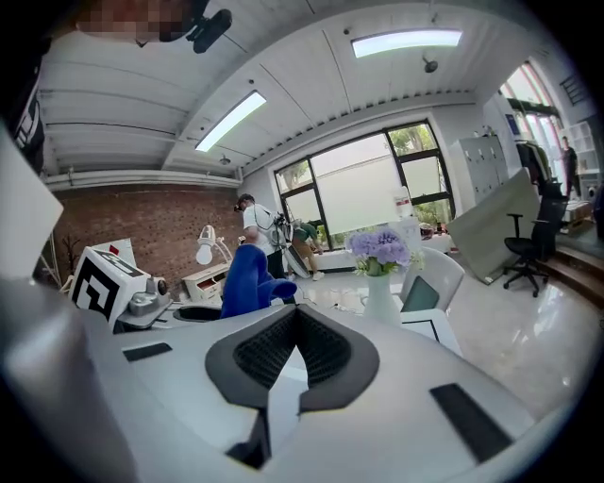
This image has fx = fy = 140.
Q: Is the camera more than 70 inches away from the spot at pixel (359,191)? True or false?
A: true
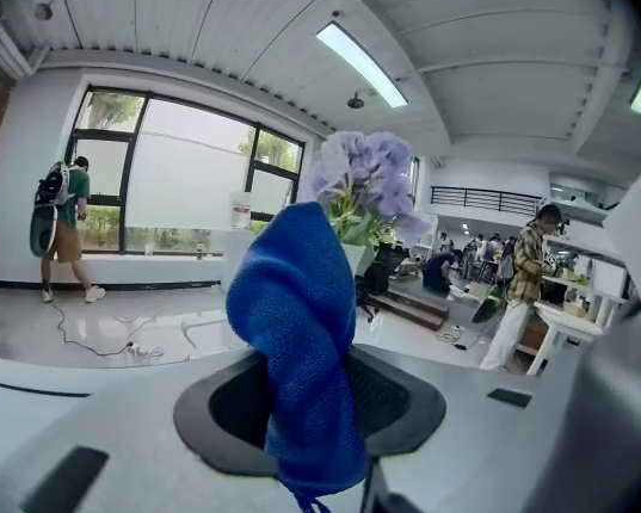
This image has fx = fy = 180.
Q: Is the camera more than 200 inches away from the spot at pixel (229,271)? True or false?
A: false
